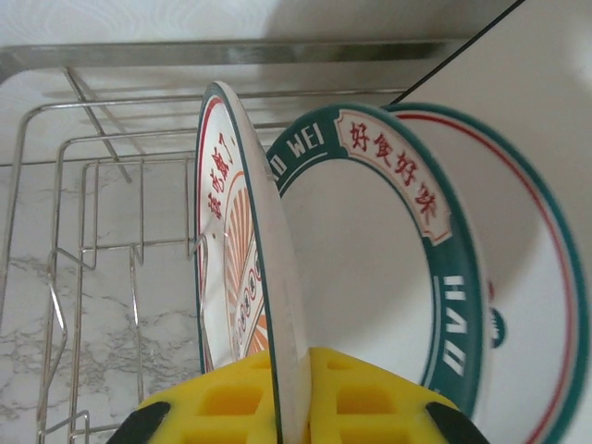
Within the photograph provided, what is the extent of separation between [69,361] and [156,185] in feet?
0.44

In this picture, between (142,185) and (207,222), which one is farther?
(142,185)

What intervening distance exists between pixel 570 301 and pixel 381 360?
0.07 meters

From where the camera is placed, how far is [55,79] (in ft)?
0.64

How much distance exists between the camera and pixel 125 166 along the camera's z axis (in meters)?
0.28

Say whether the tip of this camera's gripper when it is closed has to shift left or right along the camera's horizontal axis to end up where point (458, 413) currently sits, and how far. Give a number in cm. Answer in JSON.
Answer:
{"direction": "right", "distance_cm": 2.7}

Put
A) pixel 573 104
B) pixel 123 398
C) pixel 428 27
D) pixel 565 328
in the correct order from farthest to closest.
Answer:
1. pixel 123 398
2. pixel 428 27
3. pixel 573 104
4. pixel 565 328

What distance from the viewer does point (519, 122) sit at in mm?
152

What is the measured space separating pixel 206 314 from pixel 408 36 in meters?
0.20

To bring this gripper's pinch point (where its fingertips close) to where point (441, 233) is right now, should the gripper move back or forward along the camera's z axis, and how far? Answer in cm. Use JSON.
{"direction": "forward", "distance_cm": 2.6}

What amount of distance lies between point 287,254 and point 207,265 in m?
0.14

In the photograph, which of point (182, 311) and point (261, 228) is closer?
point (261, 228)

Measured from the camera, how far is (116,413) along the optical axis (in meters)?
0.23

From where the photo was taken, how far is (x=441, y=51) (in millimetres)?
218

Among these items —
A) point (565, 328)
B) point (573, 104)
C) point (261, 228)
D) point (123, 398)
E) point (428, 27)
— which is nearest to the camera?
point (261, 228)

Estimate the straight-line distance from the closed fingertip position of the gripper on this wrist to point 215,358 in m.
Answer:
0.12

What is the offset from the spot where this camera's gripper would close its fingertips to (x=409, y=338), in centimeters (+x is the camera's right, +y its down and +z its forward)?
(4.2, 0.6, 4.2)

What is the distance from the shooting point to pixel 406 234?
0.14 meters

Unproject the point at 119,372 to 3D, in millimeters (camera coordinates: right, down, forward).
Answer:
(-117, 98, 240)

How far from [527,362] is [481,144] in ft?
0.26

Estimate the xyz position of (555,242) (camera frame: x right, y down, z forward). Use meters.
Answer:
(0.085, 0.006, 0.118)

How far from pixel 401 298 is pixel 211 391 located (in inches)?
3.55

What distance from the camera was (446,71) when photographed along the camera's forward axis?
0.588ft

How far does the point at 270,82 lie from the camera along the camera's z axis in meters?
0.23

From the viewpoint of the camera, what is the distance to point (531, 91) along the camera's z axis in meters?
0.15

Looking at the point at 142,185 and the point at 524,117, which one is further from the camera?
the point at 142,185

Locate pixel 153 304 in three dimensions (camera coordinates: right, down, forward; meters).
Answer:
(-0.100, 0.056, 0.255)
